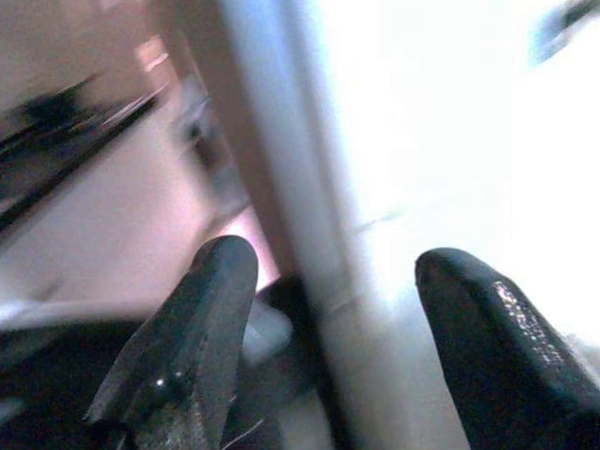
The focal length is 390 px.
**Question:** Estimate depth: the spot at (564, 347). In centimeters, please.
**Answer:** 6

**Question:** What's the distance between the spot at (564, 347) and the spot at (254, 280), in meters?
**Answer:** 0.07

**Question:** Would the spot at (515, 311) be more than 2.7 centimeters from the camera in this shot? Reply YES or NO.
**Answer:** YES

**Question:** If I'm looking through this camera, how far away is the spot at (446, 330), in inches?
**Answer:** 3

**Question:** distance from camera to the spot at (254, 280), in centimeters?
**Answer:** 11

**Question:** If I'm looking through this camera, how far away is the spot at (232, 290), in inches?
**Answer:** 3

